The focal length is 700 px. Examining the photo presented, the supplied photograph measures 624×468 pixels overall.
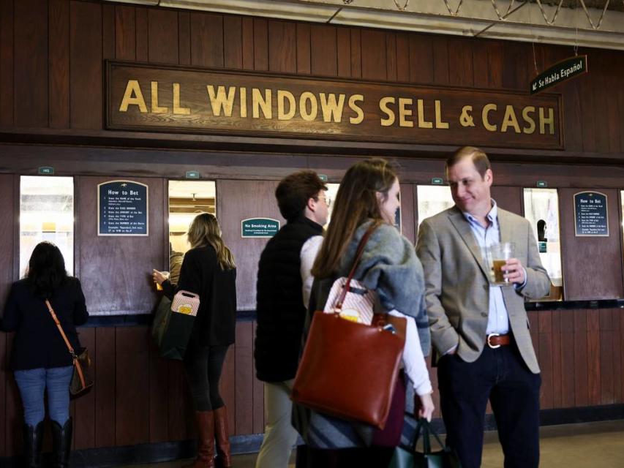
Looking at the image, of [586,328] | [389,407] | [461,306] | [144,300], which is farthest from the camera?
[586,328]

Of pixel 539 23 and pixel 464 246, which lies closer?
pixel 464 246

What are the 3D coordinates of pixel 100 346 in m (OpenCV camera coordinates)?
(-1.56, 0.83, 5.17)

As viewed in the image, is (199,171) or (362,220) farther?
(199,171)

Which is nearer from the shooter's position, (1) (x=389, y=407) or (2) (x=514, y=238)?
(1) (x=389, y=407)

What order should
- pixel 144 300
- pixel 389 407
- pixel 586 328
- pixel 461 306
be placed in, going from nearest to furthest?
pixel 389 407, pixel 461 306, pixel 144 300, pixel 586 328

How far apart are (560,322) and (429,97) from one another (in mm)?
2379

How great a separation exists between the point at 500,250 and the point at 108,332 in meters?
3.44

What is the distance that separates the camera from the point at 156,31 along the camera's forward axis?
5299 mm

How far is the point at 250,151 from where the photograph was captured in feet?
18.7

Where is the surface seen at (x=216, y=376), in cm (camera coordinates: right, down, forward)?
(-65, 96, 472)

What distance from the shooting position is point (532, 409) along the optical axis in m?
2.78

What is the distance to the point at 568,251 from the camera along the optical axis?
256 inches

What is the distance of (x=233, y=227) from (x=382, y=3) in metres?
2.44

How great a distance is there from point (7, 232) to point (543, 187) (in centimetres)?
460

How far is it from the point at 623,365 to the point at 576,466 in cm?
201

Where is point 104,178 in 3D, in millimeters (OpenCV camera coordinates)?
(-1576, -421, 5332)

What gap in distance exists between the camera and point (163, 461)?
5.24 meters

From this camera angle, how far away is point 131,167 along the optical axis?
5.40m

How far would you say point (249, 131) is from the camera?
544 cm

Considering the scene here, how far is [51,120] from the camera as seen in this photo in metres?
5.04

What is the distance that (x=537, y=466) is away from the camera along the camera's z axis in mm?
2823

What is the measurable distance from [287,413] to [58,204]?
3.05 metres
